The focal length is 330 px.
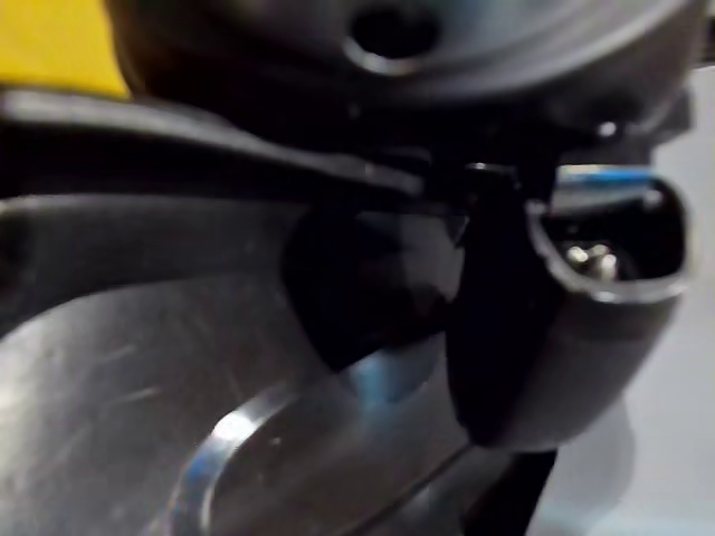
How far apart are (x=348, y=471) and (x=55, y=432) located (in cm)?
5.3

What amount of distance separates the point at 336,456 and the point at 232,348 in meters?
0.033

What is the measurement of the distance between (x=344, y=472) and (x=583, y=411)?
0.051m

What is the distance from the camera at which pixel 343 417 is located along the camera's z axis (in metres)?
0.072

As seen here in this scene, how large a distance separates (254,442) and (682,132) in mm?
91

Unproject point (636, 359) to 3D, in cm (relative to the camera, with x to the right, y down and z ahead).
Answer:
(4.4, 1.2, 5.7)

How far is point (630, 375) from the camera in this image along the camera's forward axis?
60mm

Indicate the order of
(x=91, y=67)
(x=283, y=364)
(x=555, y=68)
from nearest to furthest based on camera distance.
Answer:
(x=555, y=68)
(x=283, y=364)
(x=91, y=67)

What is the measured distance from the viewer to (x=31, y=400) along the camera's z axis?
0.042 m

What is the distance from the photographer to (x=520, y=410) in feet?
0.215

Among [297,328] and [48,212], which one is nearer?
[48,212]

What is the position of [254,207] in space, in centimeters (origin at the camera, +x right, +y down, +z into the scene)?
(-2.2, -1.5, 6.3)

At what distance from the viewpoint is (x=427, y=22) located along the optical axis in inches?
1.59

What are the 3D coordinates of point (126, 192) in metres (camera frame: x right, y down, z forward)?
(-0.037, -0.014, 0.050)

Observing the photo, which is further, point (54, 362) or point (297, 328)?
point (297, 328)

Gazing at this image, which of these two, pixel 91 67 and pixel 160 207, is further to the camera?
pixel 91 67

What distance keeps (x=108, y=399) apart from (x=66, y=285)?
0.017 meters

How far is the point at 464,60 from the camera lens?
4.3 centimetres

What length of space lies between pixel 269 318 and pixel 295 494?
3.6 centimetres

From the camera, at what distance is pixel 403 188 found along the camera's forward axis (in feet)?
0.197

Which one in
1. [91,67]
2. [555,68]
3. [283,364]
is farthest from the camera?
[91,67]

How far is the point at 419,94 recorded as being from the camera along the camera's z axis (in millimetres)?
44

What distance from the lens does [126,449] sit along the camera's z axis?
0.157 feet
